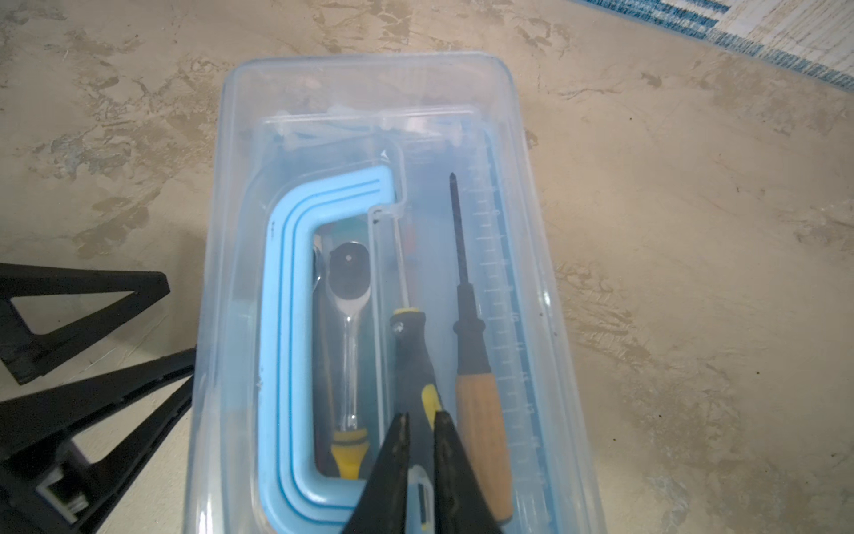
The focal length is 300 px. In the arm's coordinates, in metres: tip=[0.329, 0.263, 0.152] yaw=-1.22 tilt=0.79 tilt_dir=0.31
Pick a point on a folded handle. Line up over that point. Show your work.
Folded handle: at (286, 324)
Spot straight below the gripper: (418, 433)
Error right in the image ≈ -0.051 m
Error up in the image ≈ 0.033 m
Image right, in the arm's axes = (cos(yaw), sin(yaw)) = (cos(-1.22), sin(-1.22)) = (0.344, -0.939)
Image up, in the arm's axes = (-sin(yaw), cos(yaw)) = (0.939, 0.344)
Move = error right × image right + error up × image up = -0.051 × (0.344, -0.939) + 0.033 × (0.939, 0.344) = (0.013, 0.059) m
New position = tip + move = (0.329, 0.263) + (0.013, 0.059) = (0.342, 0.322) m
Distance to move = √(0.013² + 0.059²) = 0.060 m
Lined up to begin with (within 0.02 m)? 0.060 ≥ 0.02, so no
